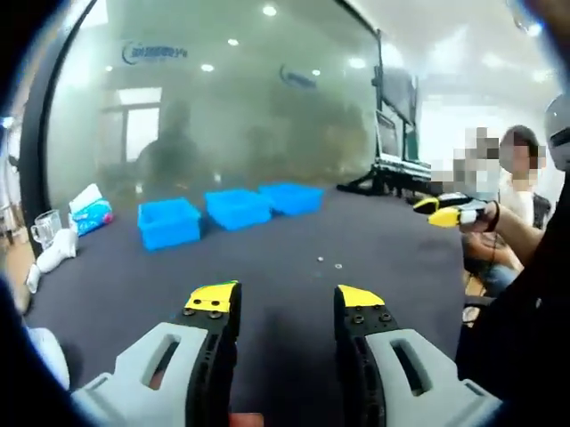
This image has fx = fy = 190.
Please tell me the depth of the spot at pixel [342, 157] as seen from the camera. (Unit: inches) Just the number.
42.2

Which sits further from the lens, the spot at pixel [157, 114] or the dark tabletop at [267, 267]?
spot at pixel [157, 114]

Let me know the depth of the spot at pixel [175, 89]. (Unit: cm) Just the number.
42.9

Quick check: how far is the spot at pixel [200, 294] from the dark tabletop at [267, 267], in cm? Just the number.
18.4

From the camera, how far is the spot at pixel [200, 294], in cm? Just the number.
8.0

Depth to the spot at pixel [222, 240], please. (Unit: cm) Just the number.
33.2

